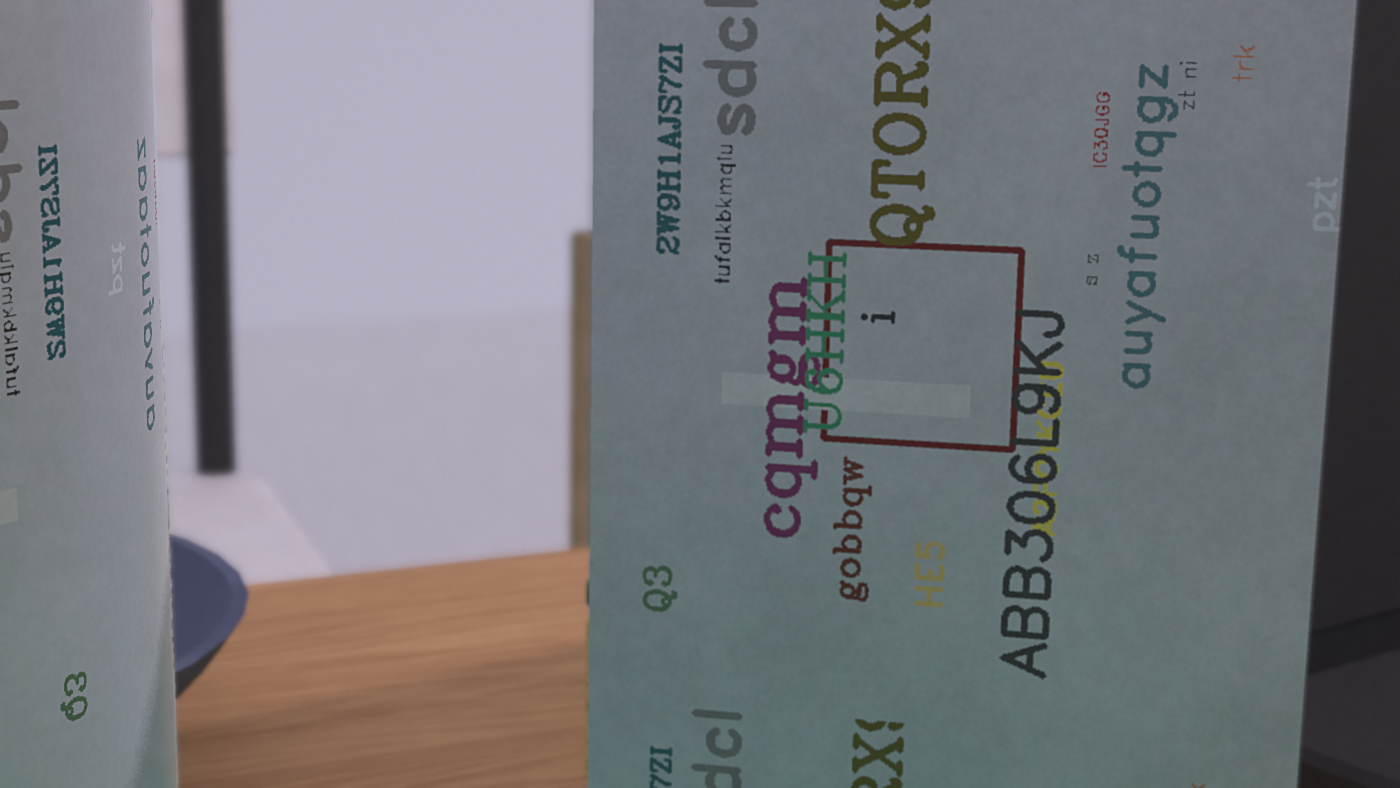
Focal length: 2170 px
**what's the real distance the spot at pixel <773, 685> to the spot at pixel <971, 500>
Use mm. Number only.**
38

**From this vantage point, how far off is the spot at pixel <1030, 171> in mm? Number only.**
280

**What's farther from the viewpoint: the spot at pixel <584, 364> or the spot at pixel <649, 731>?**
spot at pixel <584, 364>

